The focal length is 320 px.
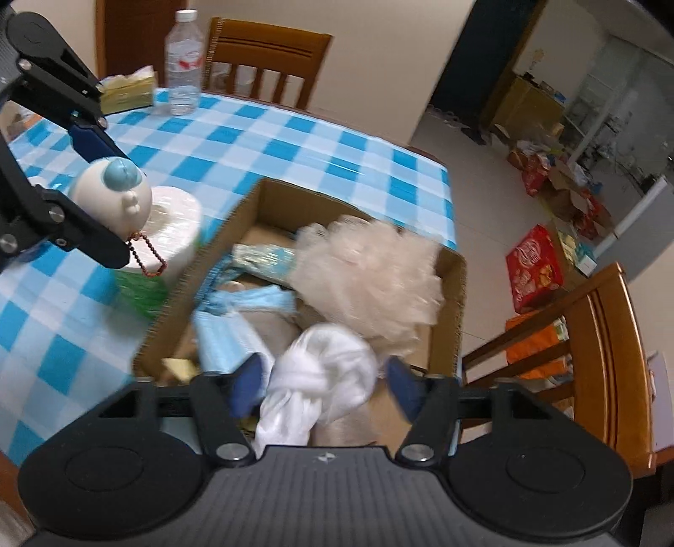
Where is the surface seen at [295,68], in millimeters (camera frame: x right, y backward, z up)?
(-92, -746, 641)

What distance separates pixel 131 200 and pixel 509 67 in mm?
3964

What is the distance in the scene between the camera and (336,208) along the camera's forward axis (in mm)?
333

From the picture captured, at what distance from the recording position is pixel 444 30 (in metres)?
1.278

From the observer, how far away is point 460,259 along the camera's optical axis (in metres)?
0.335

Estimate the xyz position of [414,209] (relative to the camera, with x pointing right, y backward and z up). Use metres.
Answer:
(0.141, -0.485, 0.129)

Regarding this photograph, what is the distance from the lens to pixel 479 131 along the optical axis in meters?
2.845

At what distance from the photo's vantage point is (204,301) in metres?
0.276

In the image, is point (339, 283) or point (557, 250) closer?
point (339, 283)

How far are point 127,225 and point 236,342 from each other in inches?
5.11

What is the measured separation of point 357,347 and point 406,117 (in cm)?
210.3

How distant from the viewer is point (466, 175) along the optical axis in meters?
2.140

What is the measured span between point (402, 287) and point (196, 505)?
214 millimetres

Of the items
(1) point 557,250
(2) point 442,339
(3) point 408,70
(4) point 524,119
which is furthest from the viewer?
(4) point 524,119

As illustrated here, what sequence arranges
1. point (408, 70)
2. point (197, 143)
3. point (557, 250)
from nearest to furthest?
1. point (197, 143)
2. point (557, 250)
3. point (408, 70)

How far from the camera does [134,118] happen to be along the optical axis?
47.1cm

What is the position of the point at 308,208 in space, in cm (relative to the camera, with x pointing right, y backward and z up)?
(-2.0, -34.2, 8.9)

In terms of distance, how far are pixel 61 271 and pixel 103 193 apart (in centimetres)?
29.4

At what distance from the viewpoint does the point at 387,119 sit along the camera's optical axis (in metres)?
1.865

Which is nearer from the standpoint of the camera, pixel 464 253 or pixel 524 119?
pixel 464 253

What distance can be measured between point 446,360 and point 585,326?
0.382 metres

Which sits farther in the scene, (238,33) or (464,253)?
(464,253)

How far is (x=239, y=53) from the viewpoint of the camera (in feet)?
2.381
